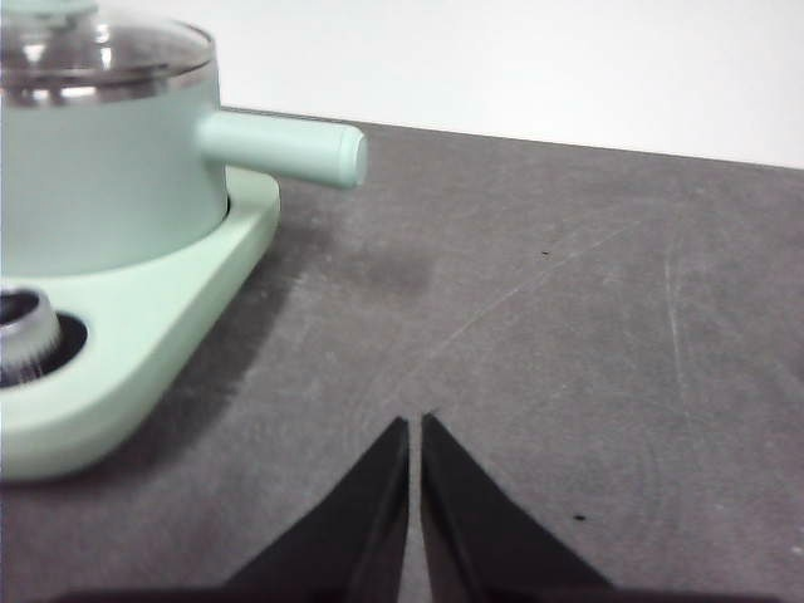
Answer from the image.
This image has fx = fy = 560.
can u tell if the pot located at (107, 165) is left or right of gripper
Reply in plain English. Compared with the jaws, the pot located at (107, 165) is off to the left.
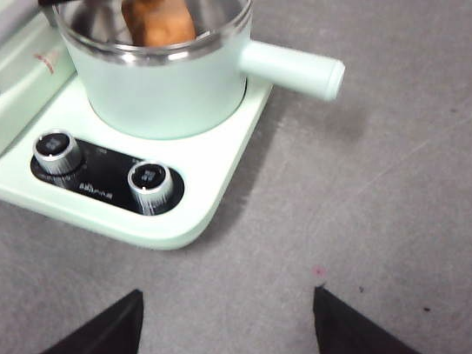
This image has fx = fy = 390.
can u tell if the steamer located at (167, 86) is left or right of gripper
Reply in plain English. Compared with the jaws, the steamer located at (167, 86) is off to the left.
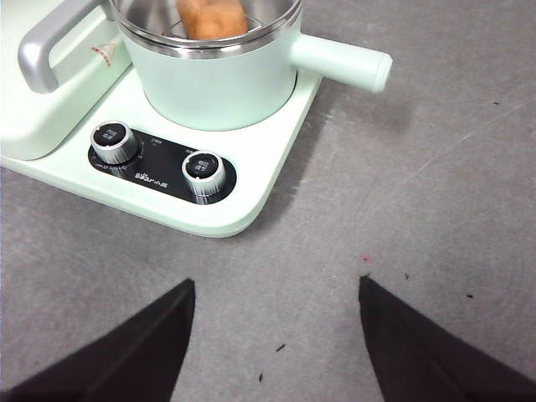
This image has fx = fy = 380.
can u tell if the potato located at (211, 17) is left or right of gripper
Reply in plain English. Compared with the jaws, the potato located at (211, 17) is off to the left.
